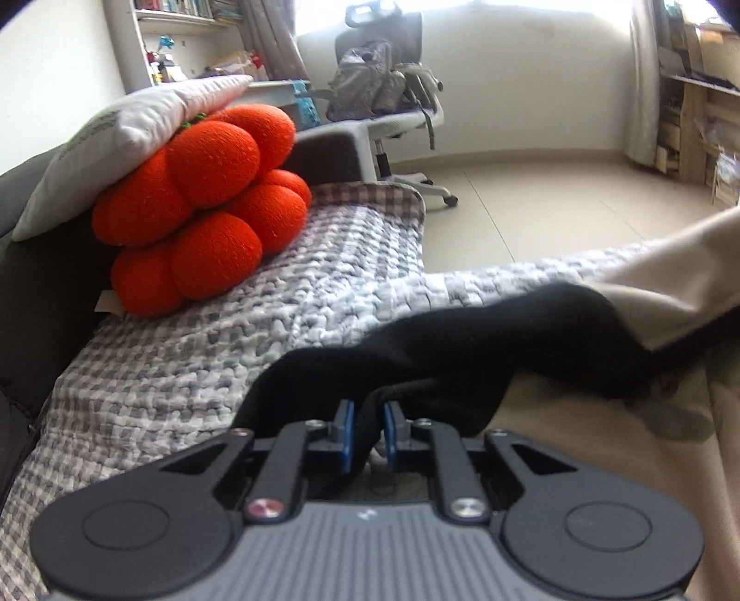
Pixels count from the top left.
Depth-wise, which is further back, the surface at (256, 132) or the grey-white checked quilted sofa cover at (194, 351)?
surface at (256, 132)
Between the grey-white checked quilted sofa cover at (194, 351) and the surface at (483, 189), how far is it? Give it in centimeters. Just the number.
166.4
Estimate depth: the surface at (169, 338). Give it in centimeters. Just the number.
39.9
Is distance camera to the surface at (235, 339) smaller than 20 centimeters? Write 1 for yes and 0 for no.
0
